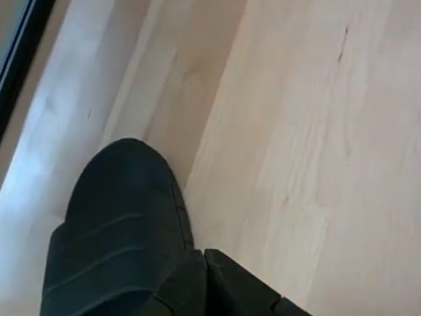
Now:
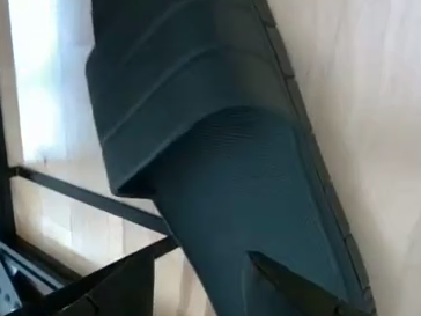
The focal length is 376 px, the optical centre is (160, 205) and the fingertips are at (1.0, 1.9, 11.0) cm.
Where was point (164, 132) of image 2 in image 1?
[92, 297]
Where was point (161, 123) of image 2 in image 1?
[91, 290]
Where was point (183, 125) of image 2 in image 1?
[107, 296]
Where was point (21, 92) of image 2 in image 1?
out of view
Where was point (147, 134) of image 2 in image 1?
[79, 296]
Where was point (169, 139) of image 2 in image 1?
[93, 303]
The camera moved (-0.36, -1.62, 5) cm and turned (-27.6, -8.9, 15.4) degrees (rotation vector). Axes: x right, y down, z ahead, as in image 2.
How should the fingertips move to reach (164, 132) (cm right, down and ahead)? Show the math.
Same point in image 1: (92, 297)
Lens distortion: small, but there's too little parallax to triangulate reliably
Depth by eye ≈ 14.0 cm
Right of the camera = (x − centre x) × depth / focal length = (164 − 160) × 14.0 / 376 = 0.1 cm
Down from the camera = (y − centre y) × depth / focal length = (132 − 205) × 14.0 / 376 = -2.7 cm
Offset = (right, down, depth) − fingertips = (0.1, -2.7, 14.0) − (1.0, 1.9, 11.0) = (-0.9, -4.6, 3.0) cm
If I closed now, would that point be between the fingertips? no
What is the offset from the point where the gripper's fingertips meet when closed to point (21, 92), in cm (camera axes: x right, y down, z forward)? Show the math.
Same point in image 1: out of view, so can't triangulate
Depth by eye ≈ 30.3 cm
Right of the camera = (x − centre x) × depth / focal length = (21 − 160) × 30.3 / 376 = -11.2 cm
Down from the camera = (y − centre y) × depth / focal length = (92 − 205) × 30.3 / 376 = -9.1 cm
Offset = (right, down, depth) − fingertips = (-11.2, -9.1, 30.3) − (1.0, 1.9, 11.0) = (-12.2, -11.0, 19.3) cm
If I closed now, would that point be between the fingertips? no
